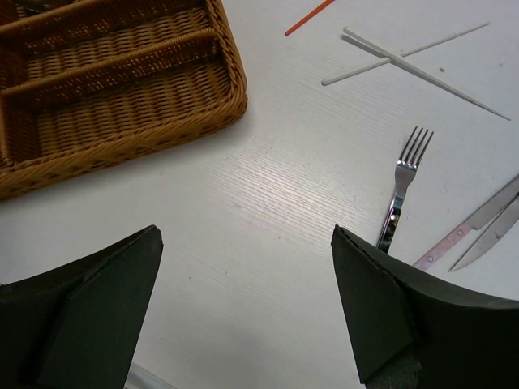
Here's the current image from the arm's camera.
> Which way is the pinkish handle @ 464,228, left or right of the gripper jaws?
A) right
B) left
A
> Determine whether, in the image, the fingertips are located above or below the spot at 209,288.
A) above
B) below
A
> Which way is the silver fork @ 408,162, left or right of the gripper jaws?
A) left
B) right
B
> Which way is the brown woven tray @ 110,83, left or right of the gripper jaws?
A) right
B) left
B
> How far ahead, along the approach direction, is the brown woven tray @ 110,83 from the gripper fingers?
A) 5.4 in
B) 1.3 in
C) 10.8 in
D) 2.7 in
C
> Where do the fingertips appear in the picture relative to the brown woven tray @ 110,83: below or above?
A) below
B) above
A
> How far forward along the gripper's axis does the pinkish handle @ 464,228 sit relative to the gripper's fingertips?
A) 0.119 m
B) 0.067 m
A
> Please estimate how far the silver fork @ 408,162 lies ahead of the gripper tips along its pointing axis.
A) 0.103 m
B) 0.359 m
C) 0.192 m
C
